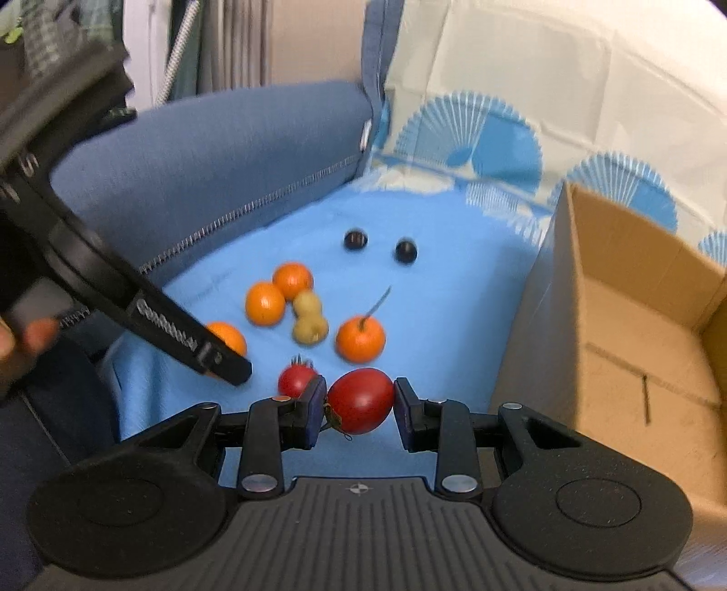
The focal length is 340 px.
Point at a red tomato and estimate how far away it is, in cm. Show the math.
Position in the image: (361, 400)
Edge pixels: (354, 369), (364, 433)
Size in pixels = √((364 - 354)² + (433 - 369)²) = 65 px
Physical size ≈ 2.7 cm
Depth = focal length × physical size / size in pixels = 340 × 2.7 / 65 = 14.1 cm
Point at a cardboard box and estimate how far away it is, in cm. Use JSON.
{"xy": [636, 328], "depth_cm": 28.5}
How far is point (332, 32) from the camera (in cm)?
70.7
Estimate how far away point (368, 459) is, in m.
0.209
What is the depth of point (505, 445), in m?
0.077
